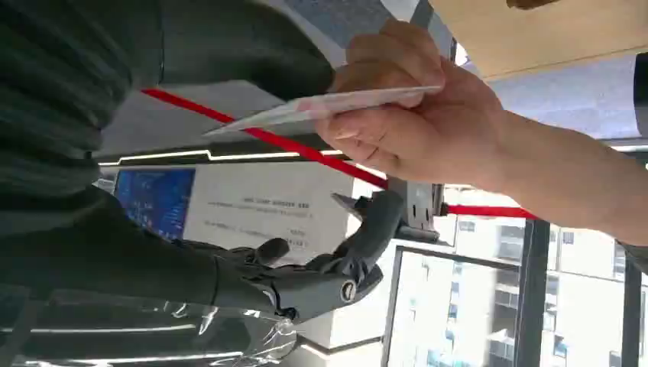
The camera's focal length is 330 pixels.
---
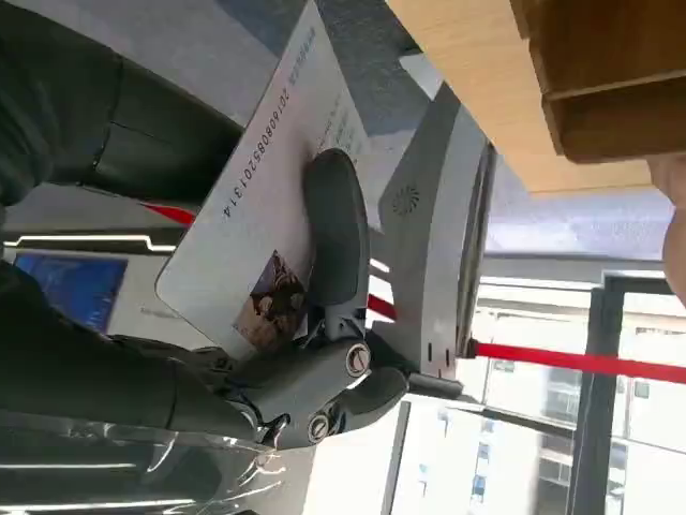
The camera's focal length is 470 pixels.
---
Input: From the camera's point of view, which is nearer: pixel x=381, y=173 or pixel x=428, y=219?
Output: pixel x=428, y=219
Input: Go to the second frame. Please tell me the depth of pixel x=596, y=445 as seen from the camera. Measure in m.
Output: 2.90 meters
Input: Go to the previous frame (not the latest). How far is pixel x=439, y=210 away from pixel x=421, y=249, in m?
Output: 2.28 meters
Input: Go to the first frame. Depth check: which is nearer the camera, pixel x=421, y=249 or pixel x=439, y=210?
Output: pixel x=439, y=210
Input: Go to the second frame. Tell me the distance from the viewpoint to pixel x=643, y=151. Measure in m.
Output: 0.20 meters
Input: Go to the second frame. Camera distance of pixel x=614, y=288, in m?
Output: 3.24 meters
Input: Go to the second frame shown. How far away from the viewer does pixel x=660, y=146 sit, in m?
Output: 0.19 meters
